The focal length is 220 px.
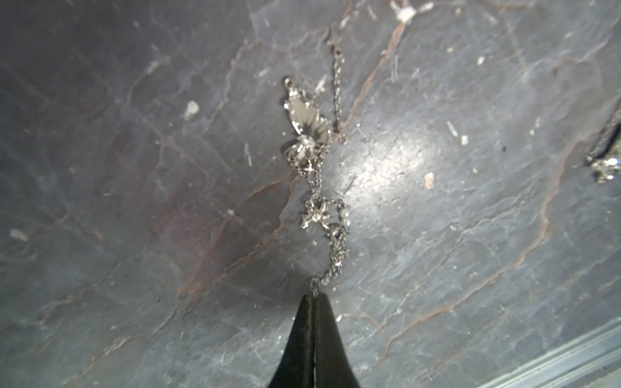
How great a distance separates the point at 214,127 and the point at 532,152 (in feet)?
0.411

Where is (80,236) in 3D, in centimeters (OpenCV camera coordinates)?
(-8.1, 1.6, 7.5)

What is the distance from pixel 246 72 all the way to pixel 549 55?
106 mm

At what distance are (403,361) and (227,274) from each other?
113mm

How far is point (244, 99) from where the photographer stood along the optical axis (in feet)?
0.224

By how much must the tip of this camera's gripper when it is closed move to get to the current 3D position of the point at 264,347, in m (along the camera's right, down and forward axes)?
(-0.024, 0.022, 0.010)

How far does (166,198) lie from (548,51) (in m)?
0.144

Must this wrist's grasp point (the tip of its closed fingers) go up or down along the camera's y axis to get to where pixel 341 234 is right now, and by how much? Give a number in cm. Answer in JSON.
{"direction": "up", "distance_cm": 3.2}

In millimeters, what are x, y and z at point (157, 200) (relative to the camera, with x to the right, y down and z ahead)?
(-54, 4, 75)

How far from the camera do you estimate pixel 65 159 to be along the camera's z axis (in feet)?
0.219

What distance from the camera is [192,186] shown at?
75 millimetres

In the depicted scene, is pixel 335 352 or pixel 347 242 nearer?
pixel 335 352

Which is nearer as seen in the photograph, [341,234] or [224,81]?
[224,81]

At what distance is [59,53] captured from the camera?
5.8 cm

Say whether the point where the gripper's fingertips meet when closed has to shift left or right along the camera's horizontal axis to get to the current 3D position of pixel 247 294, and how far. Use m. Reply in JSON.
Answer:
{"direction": "left", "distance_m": 0.029}

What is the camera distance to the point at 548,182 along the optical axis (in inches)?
3.83

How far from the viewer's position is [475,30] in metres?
0.071

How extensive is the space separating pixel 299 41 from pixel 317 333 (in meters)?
0.087

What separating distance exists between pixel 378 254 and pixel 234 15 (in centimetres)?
9.6

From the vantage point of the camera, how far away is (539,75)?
8.0 centimetres

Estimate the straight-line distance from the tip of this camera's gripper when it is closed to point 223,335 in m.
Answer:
0.043

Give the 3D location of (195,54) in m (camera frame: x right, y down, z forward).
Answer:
(-0.034, -0.036, 0.062)

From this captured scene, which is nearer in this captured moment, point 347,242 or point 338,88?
point 338,88

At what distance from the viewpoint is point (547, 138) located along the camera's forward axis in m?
0.089

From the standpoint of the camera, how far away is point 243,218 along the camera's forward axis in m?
0.081
